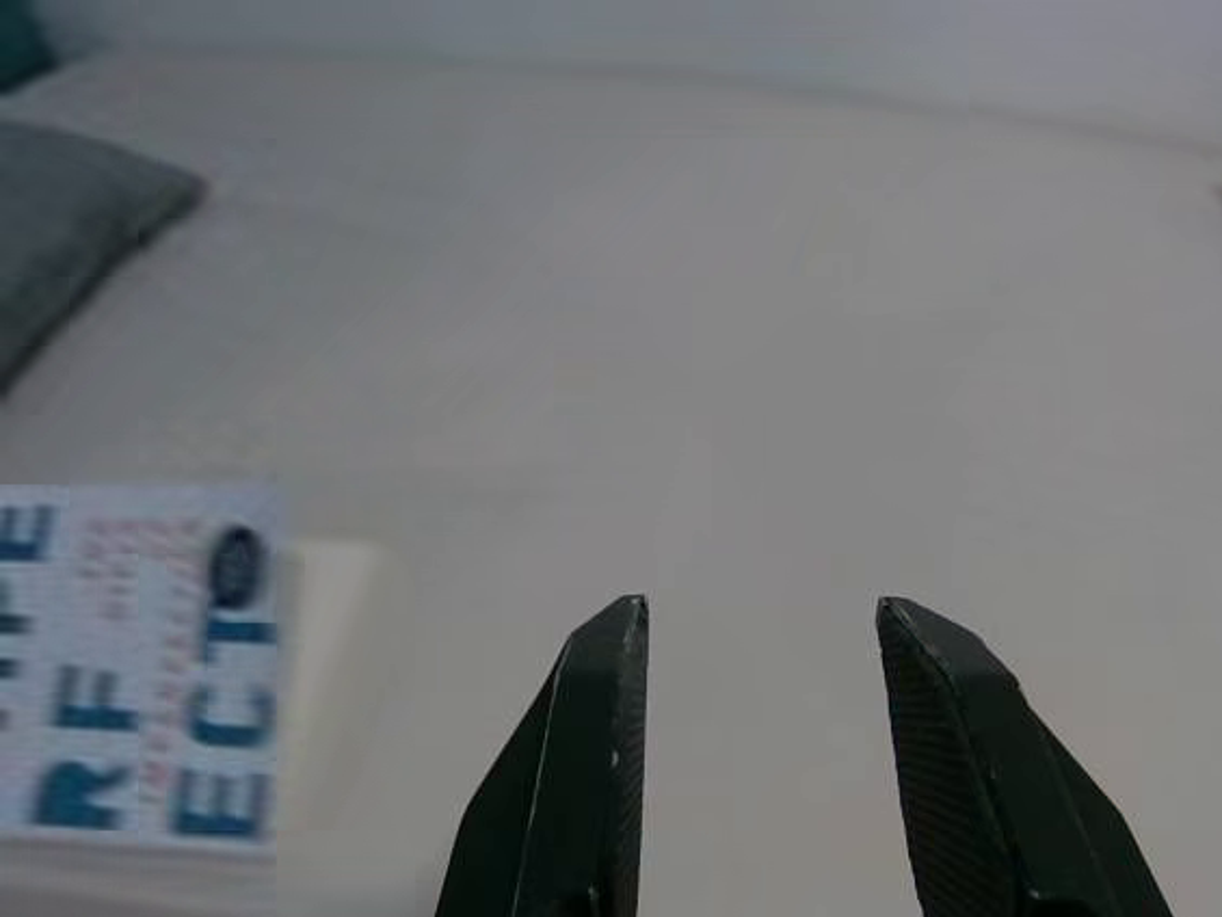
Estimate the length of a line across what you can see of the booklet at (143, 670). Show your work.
True size: about 14.9 cm
Opposite edges: (143, 485), (143, 846)
Apparent size = 846 - 485 = 361 px
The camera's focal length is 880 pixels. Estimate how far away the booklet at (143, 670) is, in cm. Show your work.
Depth = focal length * true size / apparent size = 880 * 14.9 / 361 = 36.3 cm
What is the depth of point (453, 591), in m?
0.438
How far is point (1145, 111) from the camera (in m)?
0.847
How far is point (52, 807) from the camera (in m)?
0.354
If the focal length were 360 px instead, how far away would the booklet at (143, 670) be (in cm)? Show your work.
Depth = focal length * true size / apparent size = 360 * 14.9 / 361 = 14.9 cm
